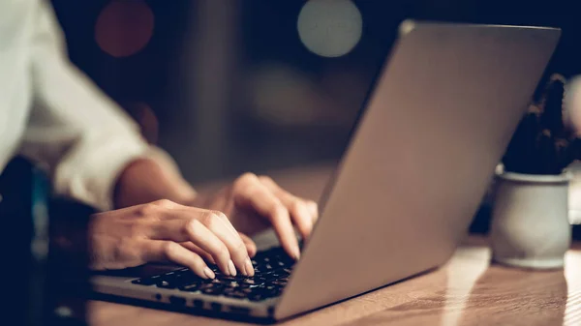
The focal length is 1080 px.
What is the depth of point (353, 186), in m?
0.796
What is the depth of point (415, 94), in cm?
80.1
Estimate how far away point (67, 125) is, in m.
1.495
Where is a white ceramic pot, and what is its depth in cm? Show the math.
Position in the image: (531, 221)
Edge pixels: (529, 267), (533, 175)
Apparent span = sqrt((533 - 529)^2 + (267 - 175)^2) = 92 px
Real span: about 8.8 cm
Distance = focal length * real span / apparent span = 1080 * 8.8 / 92 = 103.3 cm
